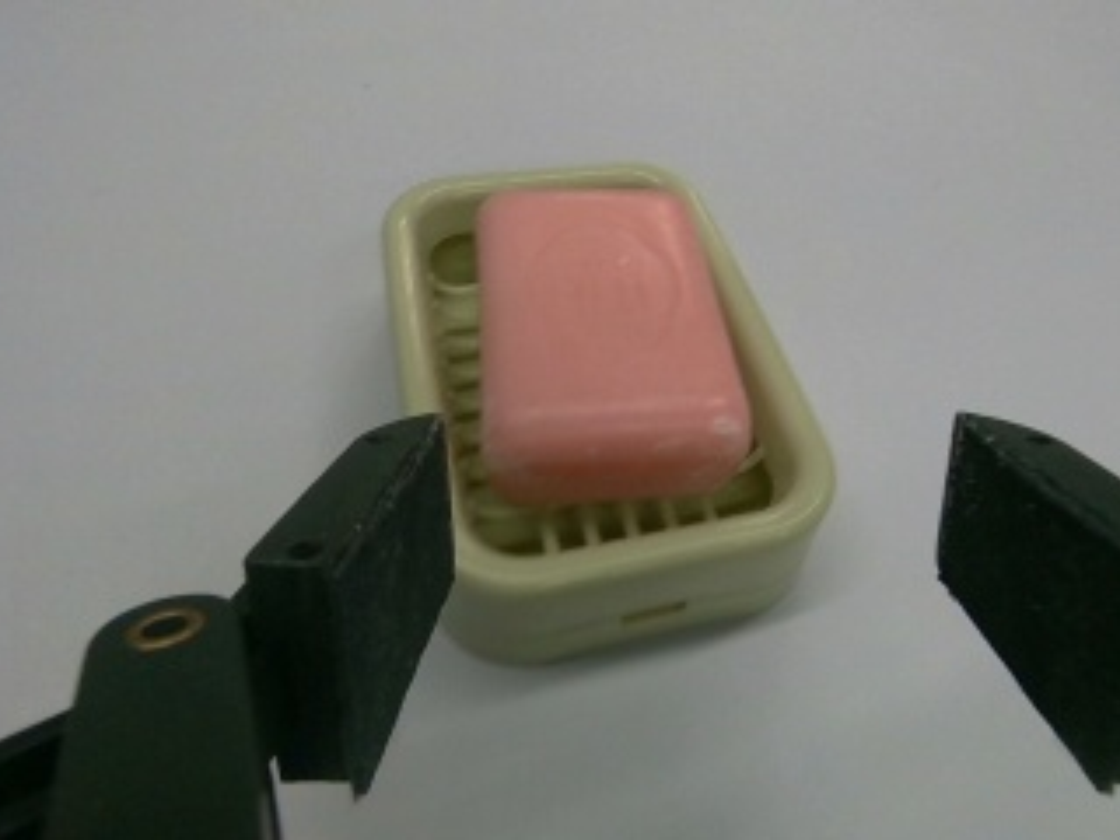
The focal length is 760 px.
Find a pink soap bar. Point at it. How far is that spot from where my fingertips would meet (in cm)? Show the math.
Where the fingertips would meet: pixel (685, 463), depth ≈ 11.2 cm
Pink soap bar: pixel (614, 390), depth ≈ 14.8 cm
Forward = object depth - fingertip depth = 14.8 - 11.2 = 3.6 cm
Right of the fingertips ≈ -1.0 cm
Down from the fingertips ≈ -1.2 cm
Distance = sqrt(forward^2 + right^2 + down^2) = sqrt(3.6^2 + (-1.0)^2 + (-1.2)^2) = 3.9 cm
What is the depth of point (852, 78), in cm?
32.0
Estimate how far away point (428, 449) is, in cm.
9.2
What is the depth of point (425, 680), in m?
0.151
